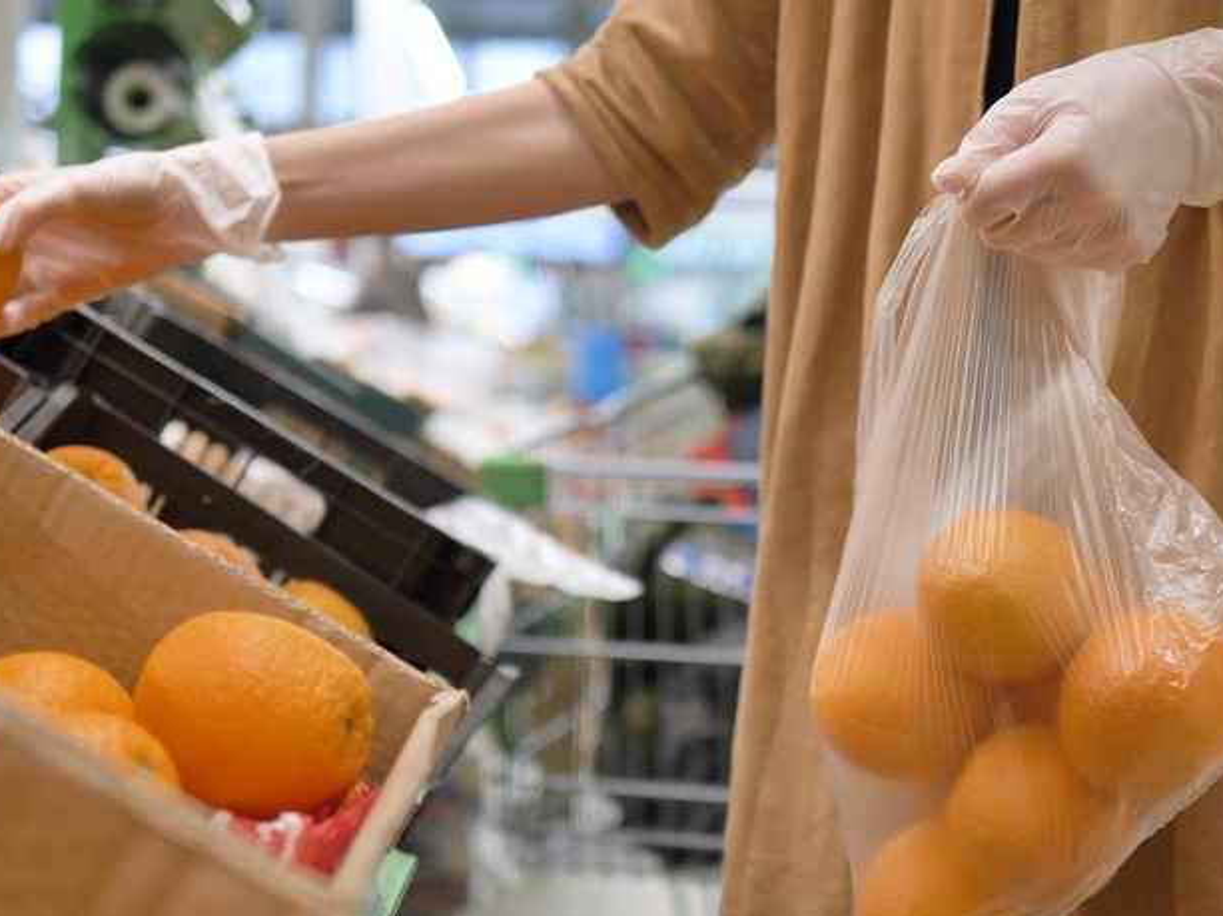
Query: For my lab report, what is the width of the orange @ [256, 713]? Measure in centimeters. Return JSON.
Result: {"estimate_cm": 8.6}
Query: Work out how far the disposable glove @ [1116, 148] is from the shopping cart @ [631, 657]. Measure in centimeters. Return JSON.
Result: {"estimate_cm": 108.7}
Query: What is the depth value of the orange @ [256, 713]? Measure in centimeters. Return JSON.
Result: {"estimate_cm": 82.4}
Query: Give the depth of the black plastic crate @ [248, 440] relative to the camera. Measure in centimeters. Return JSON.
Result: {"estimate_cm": 128.6}
